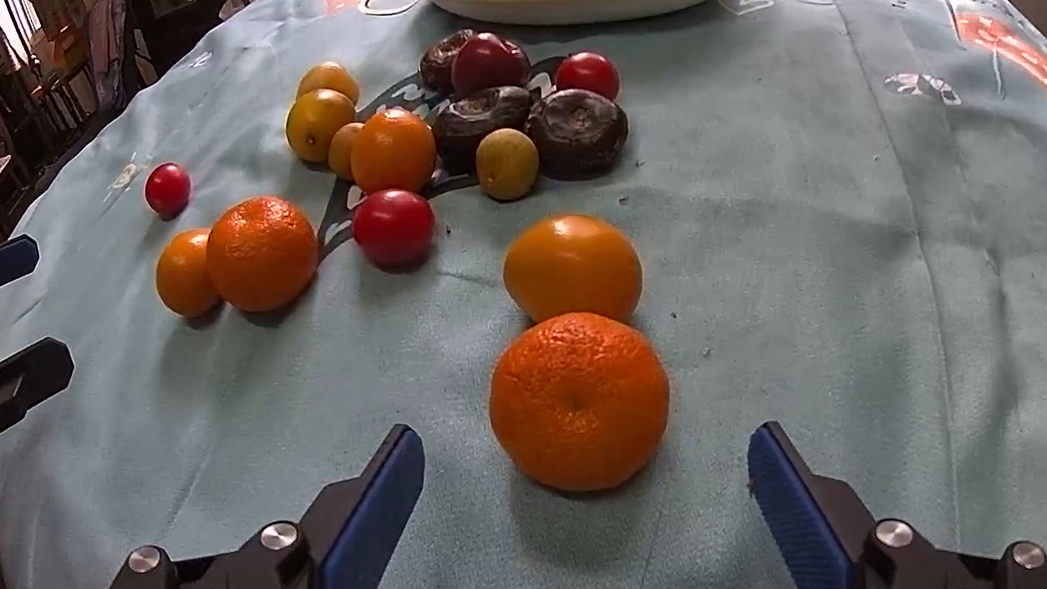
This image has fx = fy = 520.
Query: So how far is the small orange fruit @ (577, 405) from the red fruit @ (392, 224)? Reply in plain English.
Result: It comes to 10.3 centimeters.
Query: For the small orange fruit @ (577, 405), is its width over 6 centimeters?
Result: no
